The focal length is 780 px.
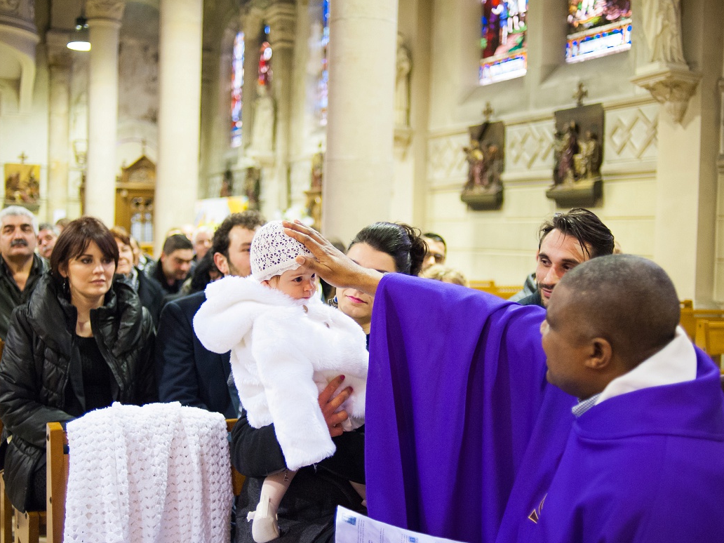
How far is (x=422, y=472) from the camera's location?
74.6 inches

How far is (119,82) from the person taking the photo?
2222 centimetres

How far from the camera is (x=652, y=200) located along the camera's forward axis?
9.83 meters

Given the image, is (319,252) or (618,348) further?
(319,252)

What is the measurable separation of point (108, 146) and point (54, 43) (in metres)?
6.11

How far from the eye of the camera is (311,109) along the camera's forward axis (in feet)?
55.9

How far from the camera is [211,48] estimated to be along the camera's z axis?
21655 mm

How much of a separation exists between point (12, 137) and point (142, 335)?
18933 mm

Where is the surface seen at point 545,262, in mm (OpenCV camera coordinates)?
(601, -29, 2571)

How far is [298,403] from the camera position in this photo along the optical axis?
1.99 metres

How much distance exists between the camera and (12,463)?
298 centimetres

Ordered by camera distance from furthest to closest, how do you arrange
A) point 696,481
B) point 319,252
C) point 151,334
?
point 151,334 → point 319,252 → point 696,481

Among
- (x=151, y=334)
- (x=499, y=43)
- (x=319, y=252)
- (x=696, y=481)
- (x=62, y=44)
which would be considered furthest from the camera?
(x=62, y=44)

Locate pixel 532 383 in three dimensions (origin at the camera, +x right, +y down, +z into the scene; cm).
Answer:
(38, 25, 175)

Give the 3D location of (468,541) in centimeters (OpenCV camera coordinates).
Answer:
(25, 65, 187)

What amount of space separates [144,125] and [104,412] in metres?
21.5

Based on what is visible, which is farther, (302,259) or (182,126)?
(182,126)

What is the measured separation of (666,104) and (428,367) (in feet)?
27.7

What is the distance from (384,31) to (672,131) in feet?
15.3

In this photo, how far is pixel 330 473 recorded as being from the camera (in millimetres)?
2210

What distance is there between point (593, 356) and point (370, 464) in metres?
0.79

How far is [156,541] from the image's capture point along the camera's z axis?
228 cm

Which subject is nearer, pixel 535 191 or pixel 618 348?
pixel 618 348
